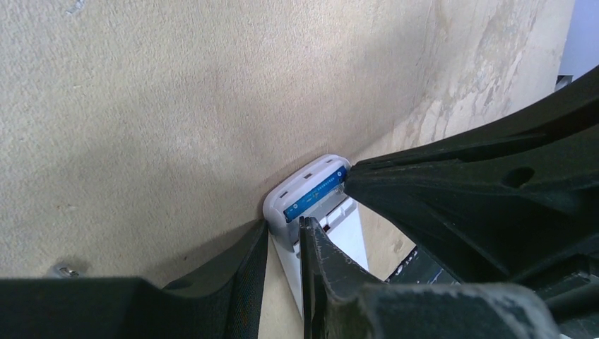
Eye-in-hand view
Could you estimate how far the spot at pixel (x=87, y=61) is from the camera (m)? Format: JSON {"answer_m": 0.089}
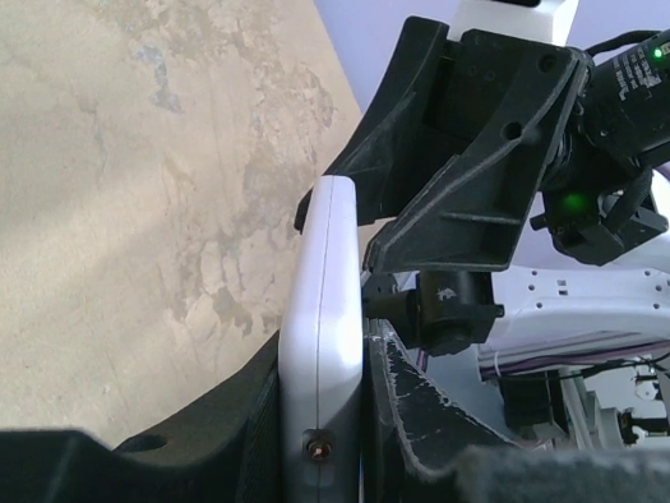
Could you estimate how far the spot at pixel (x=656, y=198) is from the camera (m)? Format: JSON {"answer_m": 0.382}
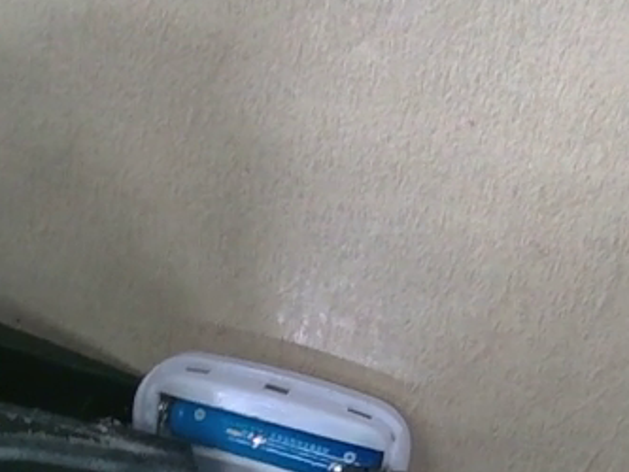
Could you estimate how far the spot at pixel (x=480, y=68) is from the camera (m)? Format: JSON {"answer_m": 0.141}
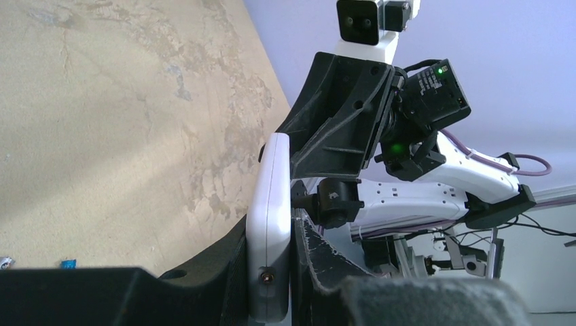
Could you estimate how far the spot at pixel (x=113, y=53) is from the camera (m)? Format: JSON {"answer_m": 0.350}
